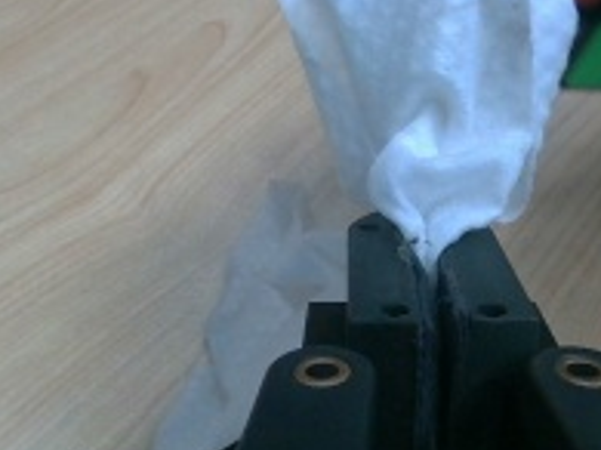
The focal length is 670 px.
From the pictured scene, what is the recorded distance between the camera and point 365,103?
0.109 metres

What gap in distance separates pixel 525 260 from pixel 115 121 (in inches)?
5.88

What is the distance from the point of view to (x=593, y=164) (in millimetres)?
243

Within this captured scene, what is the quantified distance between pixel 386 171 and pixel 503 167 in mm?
17

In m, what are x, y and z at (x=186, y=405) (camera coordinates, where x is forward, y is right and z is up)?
(0.181, -0.030, -0.048)

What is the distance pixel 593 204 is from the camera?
0.231 meters

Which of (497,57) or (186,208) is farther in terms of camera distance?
(186,208)

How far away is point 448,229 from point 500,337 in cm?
2.6

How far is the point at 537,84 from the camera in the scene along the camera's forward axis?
0.096 m

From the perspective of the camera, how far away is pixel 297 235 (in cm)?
21.5

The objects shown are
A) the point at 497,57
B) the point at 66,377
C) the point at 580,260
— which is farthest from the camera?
the point at 580,260

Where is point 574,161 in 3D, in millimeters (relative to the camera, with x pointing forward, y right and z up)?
(243, 103, 24)

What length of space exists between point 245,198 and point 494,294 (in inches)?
5.93

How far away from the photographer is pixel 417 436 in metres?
0.081

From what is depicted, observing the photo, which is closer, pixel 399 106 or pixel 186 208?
pixel 399 106

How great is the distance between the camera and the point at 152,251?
0.211 meters

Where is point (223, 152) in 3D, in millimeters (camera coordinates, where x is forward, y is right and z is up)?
(237, -26, 25)

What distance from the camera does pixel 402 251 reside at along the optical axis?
9.6cm

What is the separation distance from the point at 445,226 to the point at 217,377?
10.7 centimetres

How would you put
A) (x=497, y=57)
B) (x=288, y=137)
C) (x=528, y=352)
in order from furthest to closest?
(x=288, y=137) > (x=497, y=57) > (x=528, y=352)

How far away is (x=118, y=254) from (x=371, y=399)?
15.5cm

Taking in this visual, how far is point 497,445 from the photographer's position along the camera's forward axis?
7.7 cm
